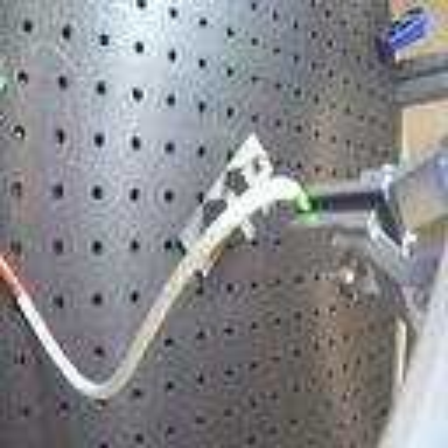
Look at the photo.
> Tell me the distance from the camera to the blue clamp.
15.0 in
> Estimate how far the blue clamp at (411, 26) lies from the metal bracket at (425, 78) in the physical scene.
2.0 in
